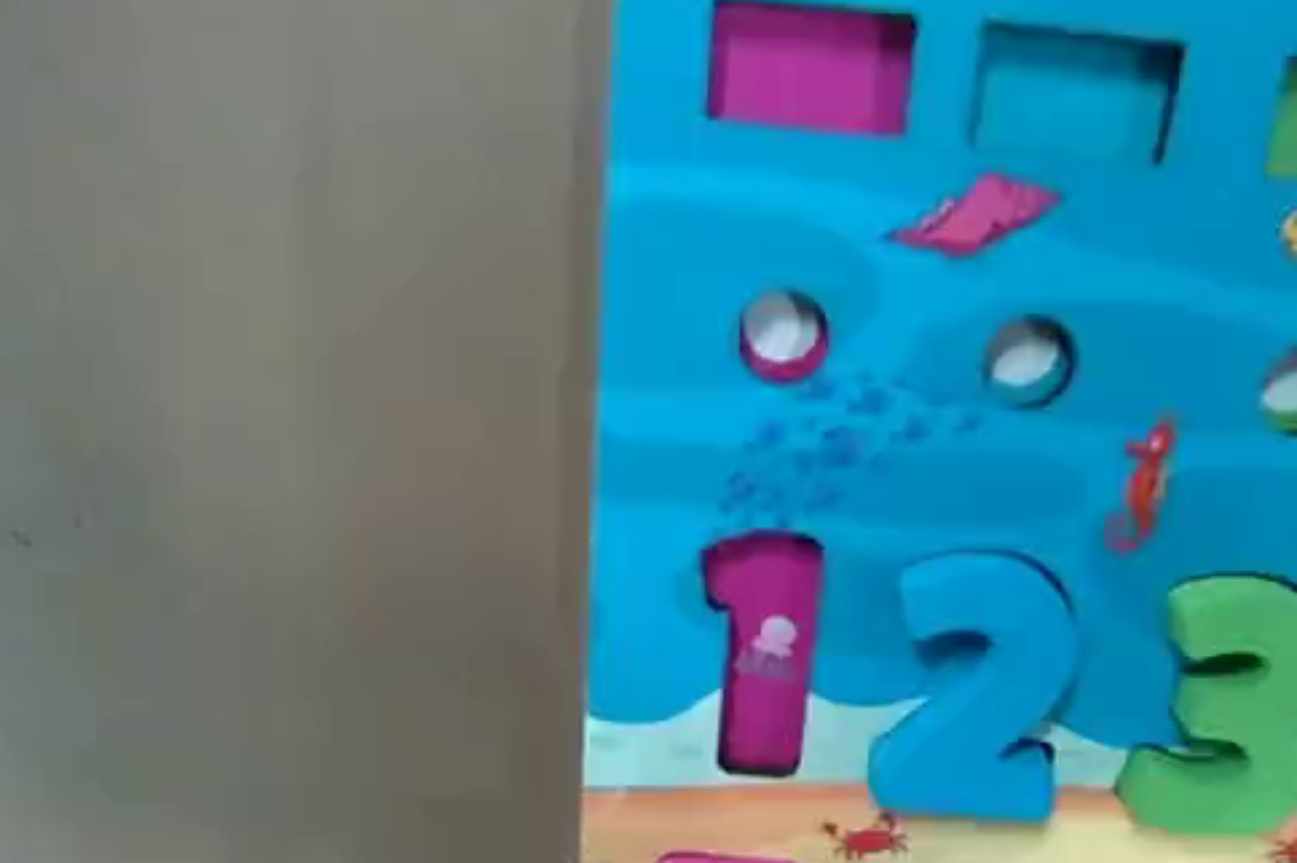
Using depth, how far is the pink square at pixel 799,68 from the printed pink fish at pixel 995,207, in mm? About 31 millimetres
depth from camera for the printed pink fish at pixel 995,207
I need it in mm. About 135 millimetres
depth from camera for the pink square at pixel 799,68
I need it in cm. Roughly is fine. About 13 centimetres
